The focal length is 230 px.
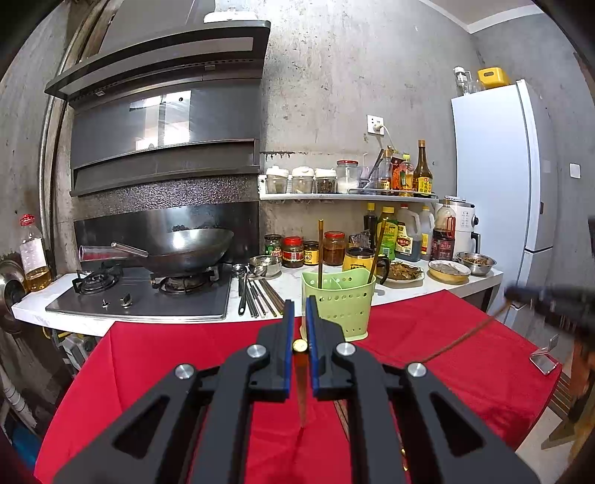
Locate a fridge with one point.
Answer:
(494,178)

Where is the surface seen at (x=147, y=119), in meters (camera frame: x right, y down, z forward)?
(-0.579, -0.510, 0.639)

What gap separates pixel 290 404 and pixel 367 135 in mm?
1014

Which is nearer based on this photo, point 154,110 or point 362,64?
point 154,110

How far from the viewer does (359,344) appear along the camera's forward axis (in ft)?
1.42

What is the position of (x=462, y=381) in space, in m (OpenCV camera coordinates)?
(0.297, 0.234, 0.280)

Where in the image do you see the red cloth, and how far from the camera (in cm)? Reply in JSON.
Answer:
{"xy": [178, 357], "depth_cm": 37.0}

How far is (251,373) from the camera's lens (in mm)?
71

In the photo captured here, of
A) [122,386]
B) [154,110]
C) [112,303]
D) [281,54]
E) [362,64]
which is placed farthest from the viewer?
[362,64]

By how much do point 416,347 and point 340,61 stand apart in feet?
3.73

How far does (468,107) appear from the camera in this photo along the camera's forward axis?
80.4 centimetres

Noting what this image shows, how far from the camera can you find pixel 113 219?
756mm

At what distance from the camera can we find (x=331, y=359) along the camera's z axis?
76 mm

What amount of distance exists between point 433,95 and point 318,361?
1443 mm

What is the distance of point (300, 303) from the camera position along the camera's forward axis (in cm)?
61.6

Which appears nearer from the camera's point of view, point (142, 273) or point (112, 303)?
point (112, 303)

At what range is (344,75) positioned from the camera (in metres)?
0.80

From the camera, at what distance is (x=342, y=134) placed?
87.6 cm
